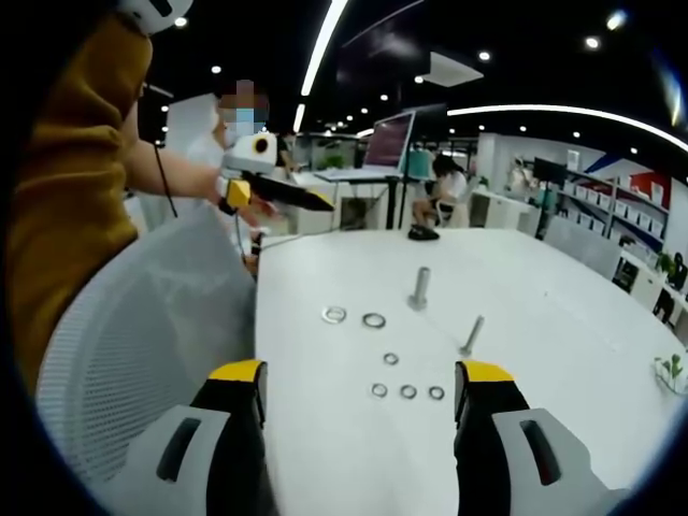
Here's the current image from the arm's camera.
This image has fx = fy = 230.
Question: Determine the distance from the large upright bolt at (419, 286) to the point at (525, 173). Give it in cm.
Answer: Approximately 386.2 centimeters

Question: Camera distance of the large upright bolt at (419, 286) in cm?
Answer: Approximately 33.8 centimeters

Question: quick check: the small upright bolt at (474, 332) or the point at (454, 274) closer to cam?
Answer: The small upright bolt at (474, 332)

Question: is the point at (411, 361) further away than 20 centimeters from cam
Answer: Yes

